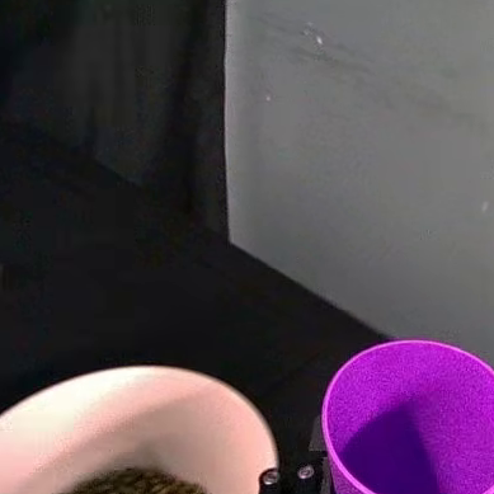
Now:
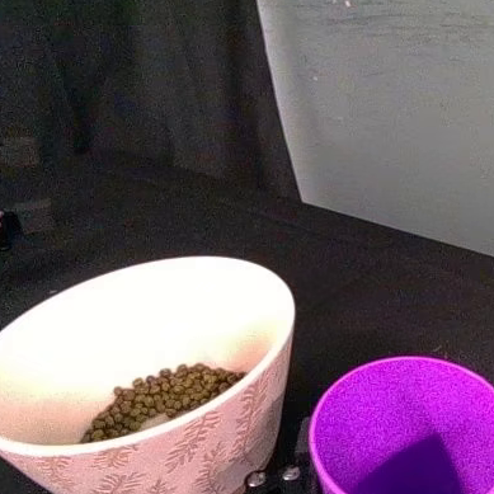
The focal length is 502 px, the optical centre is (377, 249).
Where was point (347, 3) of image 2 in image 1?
[319, 40]
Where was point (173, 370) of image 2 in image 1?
[119, 472]
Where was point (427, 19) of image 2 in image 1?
[395, 84]
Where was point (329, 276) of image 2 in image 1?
[275, 358]
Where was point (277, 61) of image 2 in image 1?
[231, 69]
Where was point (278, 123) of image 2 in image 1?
[221, 137]
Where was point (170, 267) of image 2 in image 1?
[141, 376]
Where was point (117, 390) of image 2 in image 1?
out of view
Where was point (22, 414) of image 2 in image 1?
out of view
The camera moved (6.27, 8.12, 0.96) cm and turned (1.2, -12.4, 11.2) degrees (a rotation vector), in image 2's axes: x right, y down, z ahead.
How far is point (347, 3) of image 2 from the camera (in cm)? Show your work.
Same point in image 1: (319, 40)
Lens distortion: small
With the camera's turn undone = (319, 40) rotated by (-1.2, 12.4, -11.2) degrees = (390, 59)
Disparity in y = 59 - 3 = 56 px
Pixels from centre = 59 - 249 = -190 px
Depth = (focal length * move down - pixels from centre * move ahead) / disparity = (502 * 8.12 - (-190) * 0.96) / 56 = (4076.24 - (-182.4)) / 56 = 4258.64 / 56 = 76.0 cm
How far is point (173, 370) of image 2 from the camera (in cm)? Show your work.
Same point in image 1: (119, 472)
Lens distortion: small
With the camera's turn undone = (119, 472) rotated by (-1.2, 12.4, -11.2) degrees = (287, 501)
Disparity in y = 501 - 370 = 131 px
Pixels from centre = 501 - 249 = 252 px
Depth = (focal length * move down - pixels from centre * move ahead) / disparity = (502 * 8.12 - 252 * 0.96) / 131 = (4076.24 - 241.92) / 131 = 3834.32 / 131 = 29.3 cm
